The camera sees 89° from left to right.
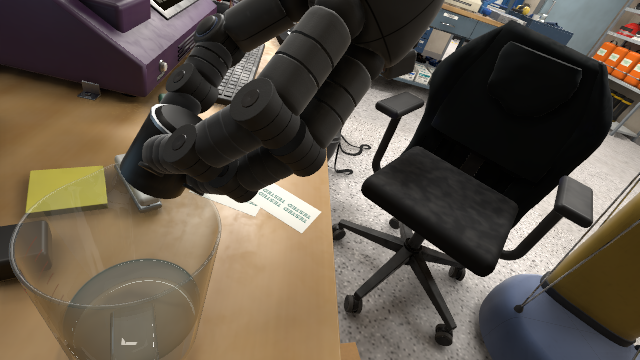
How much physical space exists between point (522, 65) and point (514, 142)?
27.5cm

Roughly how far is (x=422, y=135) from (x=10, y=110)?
4.307ft

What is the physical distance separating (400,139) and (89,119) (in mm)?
2236

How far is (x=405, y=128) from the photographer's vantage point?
2710mm

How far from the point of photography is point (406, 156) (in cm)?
125.3

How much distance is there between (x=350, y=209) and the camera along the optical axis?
1.693 meters

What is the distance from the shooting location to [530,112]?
109.1cm

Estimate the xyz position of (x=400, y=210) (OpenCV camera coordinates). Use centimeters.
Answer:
(25.0, 9.5, 101.5)

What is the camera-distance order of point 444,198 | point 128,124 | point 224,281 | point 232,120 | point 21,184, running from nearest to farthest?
point 232,120 < point 224,281 < point 21,184 < point 128,124 < point 444,198

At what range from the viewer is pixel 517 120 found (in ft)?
3.802

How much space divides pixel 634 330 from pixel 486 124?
88.3 cm

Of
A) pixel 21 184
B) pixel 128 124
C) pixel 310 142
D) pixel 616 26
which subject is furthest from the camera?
pixel 616 26

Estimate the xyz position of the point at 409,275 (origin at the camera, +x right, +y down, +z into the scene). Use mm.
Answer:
(397, 423, 1449)

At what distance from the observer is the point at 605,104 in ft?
3.319

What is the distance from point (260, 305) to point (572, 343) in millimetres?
1300

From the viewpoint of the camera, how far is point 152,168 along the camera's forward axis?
16.8cm

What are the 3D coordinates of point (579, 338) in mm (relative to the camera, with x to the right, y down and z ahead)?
(925, 565, 1166)

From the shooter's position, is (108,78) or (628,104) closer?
(108,78)

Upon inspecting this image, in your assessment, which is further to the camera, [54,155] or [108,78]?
[108,78]

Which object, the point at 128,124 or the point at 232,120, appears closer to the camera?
the point at 232,120

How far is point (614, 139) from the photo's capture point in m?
4.343

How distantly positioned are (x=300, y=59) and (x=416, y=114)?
10.113 feet

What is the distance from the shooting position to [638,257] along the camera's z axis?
1074 millimetres
